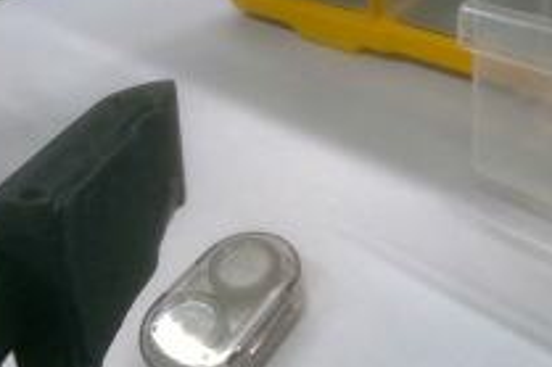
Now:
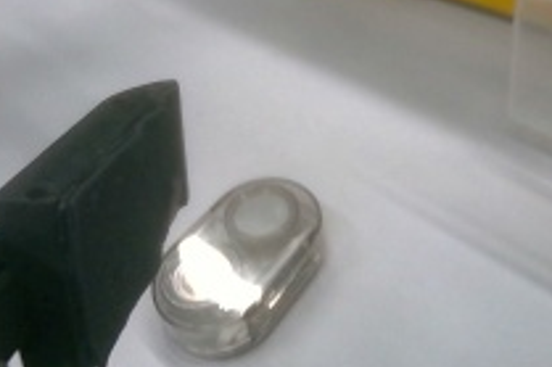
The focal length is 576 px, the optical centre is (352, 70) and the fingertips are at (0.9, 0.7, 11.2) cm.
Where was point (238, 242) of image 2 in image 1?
[221, 293]
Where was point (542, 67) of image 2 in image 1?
[505, 124]
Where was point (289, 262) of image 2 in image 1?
[269, 310]
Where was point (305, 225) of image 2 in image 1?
[284, 275]
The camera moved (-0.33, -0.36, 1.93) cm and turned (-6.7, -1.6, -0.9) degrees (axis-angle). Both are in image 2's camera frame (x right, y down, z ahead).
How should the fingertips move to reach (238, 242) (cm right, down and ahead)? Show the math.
Same point in image 1: (221, 293)
Lens distortion: small
With the camera's turn undone = (221, 293) rotated by (6.7, 1.6, 0.9) degrees = (239, 216)
Shift in y = 216 − 242 = -26 px
Pixels from centre = 216 − 70 = 146 px
Depth = (focal length × move down − pixels from centre × move ahead) ÷ shift = (576 × (-0.36) − 146 × 1.93) ÷ (-26) = (-207.36 − 281.78) ÷ (-26) = -489.14 ÷ (-26) = 18.8 cm
Right of the camera = (x − centre x) × depth ÷ focal length = (238 − 352) × 18.8 ÷ 576 = -3.7 cm
Down from the camera = (y − centre y) × depth ÷ focal length = (242 − 70) × 18.8 ÷ 576 = 5.6 cm
From the fingertips = (right, down, depth) − fingertips = (-3.7, 5.6, 18.8) − (0.9, 0.7, 11.2) = (-4.6, 4.9, 7.6) cm
Would closing now pinch that exact spot? no
